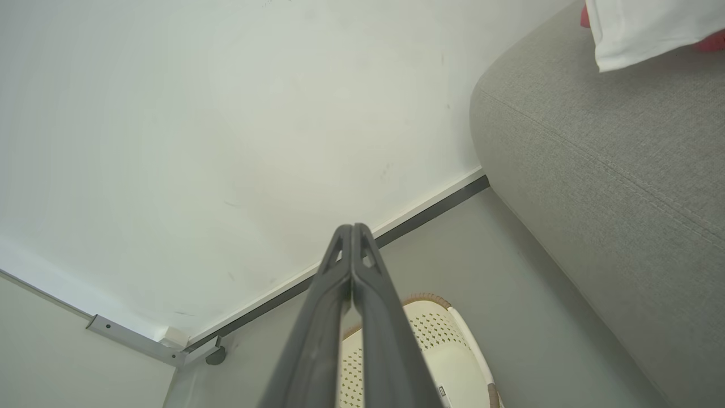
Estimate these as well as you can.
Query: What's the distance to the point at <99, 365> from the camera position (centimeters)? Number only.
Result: 75.1
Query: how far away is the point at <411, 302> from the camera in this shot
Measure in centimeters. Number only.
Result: 50.7
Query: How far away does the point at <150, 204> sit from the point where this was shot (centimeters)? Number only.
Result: 70.8
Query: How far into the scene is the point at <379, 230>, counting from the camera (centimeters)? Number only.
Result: 80.8
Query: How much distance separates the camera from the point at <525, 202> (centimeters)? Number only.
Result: 39.4
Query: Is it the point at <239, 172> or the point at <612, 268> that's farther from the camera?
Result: point at <239, 172>
